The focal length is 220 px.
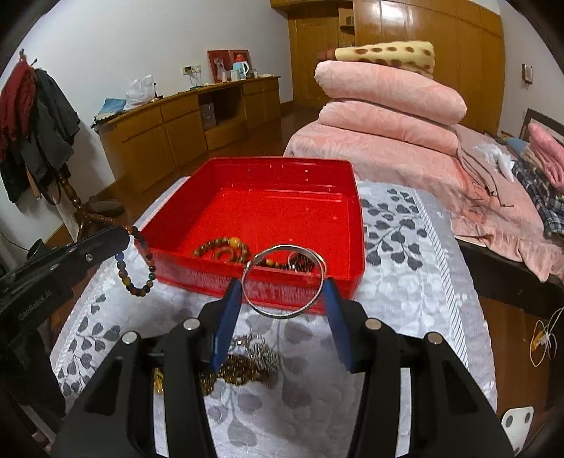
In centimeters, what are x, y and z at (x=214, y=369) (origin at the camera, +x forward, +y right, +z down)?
(6.0, -2.3, 4.7)

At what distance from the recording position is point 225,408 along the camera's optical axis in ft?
0.453

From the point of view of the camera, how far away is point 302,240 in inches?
11.56

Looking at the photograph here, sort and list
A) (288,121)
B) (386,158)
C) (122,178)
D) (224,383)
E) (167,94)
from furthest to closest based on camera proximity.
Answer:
1. (288,121)
2. (167,94)
3. (122,178)
4. (386,158)
5. (224,383)

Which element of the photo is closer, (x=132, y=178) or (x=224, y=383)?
(x=224, y=383)

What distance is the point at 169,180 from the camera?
1494mm

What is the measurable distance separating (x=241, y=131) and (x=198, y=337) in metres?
2.249

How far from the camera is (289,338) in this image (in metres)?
0.192

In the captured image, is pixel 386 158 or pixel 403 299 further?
pixel 386 158

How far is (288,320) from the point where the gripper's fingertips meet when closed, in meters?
0.094

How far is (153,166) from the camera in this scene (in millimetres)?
1365

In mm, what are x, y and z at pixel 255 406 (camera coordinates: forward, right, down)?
(140, -23, 151)

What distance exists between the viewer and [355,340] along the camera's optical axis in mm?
67

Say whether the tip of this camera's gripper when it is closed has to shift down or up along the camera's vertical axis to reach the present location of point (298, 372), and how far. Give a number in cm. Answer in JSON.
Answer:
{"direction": "down", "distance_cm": 9.0}

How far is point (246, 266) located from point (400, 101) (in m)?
0.850

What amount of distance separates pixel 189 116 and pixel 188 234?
160.8cm

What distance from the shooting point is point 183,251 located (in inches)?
11.34

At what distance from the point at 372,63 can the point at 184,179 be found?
834mm

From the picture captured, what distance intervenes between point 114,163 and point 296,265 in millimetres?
1777

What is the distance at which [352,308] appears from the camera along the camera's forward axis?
0.084 m

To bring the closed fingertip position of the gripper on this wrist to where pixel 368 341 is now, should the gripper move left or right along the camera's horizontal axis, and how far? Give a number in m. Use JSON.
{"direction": "right", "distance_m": 0.030}

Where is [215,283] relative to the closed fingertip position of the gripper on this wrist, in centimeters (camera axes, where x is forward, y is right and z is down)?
(7.7, -6.9, 1.6)

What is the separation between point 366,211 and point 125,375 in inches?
13.71

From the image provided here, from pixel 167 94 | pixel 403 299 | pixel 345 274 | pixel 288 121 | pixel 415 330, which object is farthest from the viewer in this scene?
pixel 288 121

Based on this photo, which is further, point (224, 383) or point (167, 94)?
point (167, 94)

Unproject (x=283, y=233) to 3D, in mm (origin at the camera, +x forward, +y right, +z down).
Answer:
(306, 1, 3)

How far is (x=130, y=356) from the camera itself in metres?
0.050
